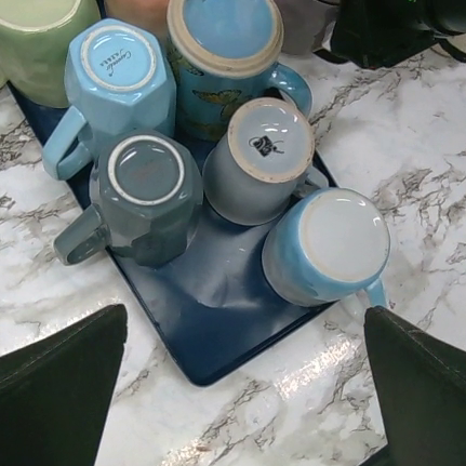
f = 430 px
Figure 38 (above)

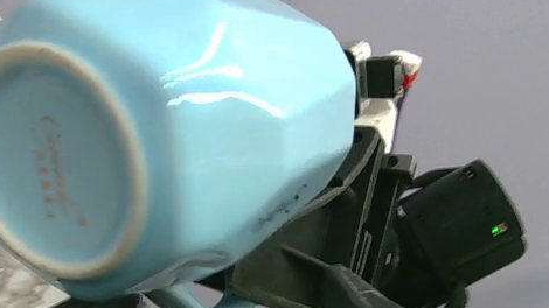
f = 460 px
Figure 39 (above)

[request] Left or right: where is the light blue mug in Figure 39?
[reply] left
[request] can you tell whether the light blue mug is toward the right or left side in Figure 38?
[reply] left
